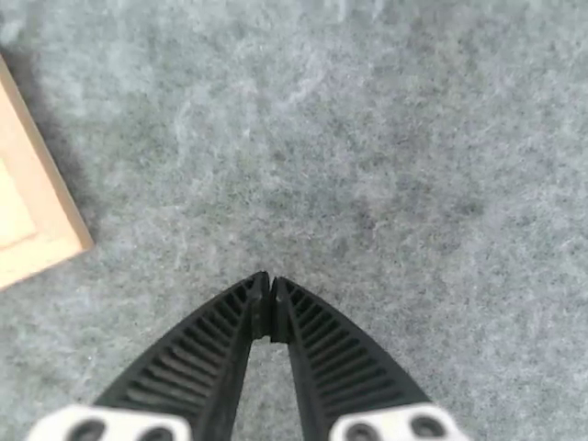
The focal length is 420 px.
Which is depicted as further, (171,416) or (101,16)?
(101,16)

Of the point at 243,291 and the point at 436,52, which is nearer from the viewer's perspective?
the point at 243,291

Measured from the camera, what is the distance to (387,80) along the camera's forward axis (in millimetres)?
144

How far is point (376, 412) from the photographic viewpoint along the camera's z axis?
0.076 m

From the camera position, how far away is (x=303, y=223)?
143 millimetres

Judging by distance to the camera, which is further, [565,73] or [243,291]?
[565,73]

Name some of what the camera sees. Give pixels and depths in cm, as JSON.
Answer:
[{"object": "grey felt-covered desk", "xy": [386, 129], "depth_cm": 14.4}, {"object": "wooden tray", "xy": [41, 216], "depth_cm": 12.4}]

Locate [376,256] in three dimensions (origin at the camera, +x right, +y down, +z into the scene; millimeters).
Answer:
(30, 14, 147)

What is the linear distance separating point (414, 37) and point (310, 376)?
0.117 meters

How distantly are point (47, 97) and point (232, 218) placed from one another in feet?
0.227

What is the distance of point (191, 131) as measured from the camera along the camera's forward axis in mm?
137

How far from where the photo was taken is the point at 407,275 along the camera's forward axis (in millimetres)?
148

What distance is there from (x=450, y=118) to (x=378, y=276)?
61 mm

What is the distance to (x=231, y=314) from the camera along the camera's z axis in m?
0.111

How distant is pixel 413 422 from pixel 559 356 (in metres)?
0.114

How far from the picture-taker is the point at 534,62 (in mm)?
150

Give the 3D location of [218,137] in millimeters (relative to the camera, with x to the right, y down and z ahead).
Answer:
(-24, -26, 138)

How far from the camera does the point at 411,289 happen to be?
149 millimetres
